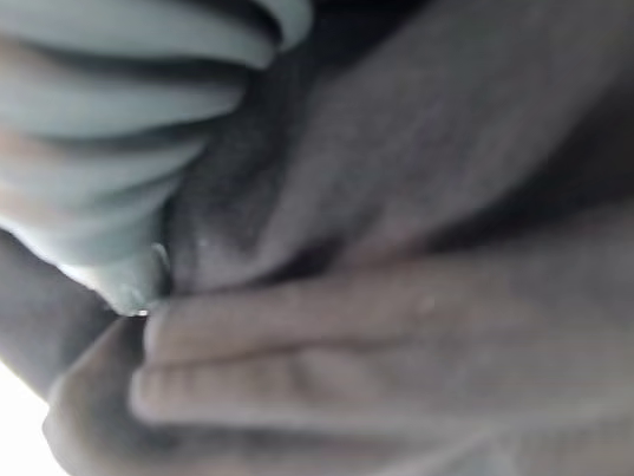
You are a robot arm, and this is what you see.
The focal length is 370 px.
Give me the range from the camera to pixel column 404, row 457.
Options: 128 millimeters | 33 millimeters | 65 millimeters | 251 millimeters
65 millimeters
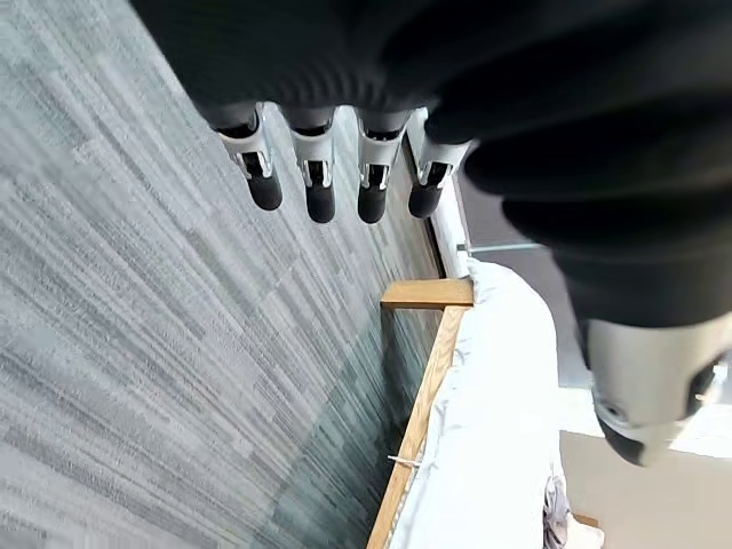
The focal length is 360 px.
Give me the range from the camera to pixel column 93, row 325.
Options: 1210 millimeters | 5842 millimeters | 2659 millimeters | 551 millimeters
551 millimeters
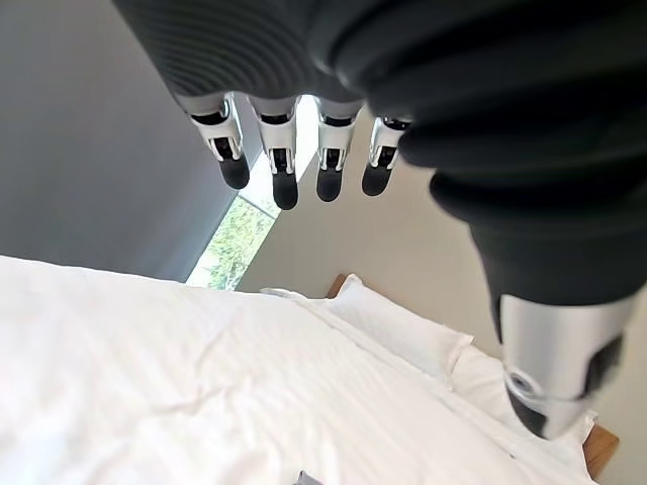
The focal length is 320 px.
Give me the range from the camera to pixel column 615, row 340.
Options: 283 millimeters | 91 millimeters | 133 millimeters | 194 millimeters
91 millimeters
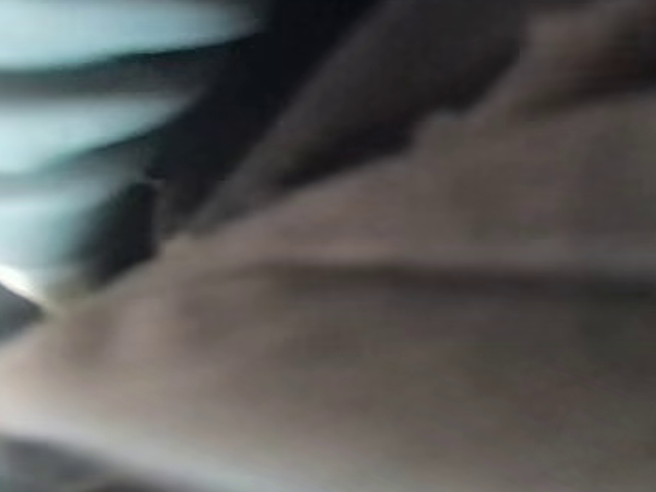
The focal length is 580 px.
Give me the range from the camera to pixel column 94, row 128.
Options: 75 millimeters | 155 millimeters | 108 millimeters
75 millimeters
